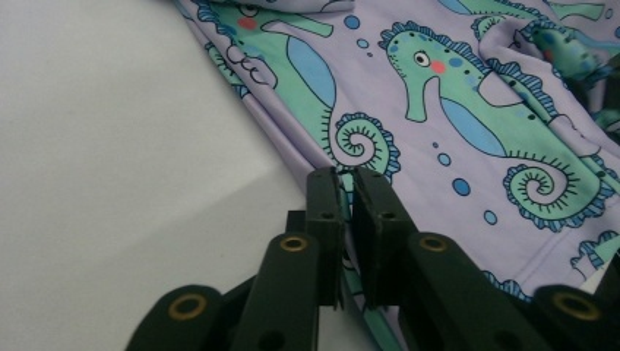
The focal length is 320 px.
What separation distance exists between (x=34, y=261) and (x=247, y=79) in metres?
0.088

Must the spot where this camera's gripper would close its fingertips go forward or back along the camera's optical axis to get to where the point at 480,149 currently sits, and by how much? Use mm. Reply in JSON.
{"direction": "forward", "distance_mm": 29}

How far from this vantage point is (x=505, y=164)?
5.60 inches

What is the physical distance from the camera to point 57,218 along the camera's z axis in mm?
91

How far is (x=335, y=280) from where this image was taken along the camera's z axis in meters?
0.073

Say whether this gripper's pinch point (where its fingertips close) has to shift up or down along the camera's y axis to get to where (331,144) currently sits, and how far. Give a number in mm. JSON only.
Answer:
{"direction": "up", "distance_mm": 20}

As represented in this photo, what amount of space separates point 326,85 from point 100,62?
0.087m

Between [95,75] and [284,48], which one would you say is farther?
[284,48]

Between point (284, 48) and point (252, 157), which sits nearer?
point (252, 157)

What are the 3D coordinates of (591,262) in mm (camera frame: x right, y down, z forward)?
(101, 31, 113)

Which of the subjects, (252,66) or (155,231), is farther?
(252,66)

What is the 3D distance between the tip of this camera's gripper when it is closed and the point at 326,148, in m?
0.019

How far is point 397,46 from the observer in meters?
0.159

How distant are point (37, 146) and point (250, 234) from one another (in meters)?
0.072

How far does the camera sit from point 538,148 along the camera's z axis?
14.5 cm

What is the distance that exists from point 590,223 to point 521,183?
26 millimetres

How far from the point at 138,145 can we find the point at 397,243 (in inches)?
3.48

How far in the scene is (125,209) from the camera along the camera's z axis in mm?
97

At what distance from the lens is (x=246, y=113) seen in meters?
0.121

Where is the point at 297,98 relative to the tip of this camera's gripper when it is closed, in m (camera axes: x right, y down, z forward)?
(-0.015, -0.039, 0.018)

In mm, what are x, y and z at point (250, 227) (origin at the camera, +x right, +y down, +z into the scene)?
(-19, 17, 104)

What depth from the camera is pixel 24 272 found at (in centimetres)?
8.4

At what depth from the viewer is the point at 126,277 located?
8.9cm

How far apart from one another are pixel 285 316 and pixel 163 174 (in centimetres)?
7.3

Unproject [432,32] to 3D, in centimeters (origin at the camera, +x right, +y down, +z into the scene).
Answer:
(6.4, -7.5, 16.6)
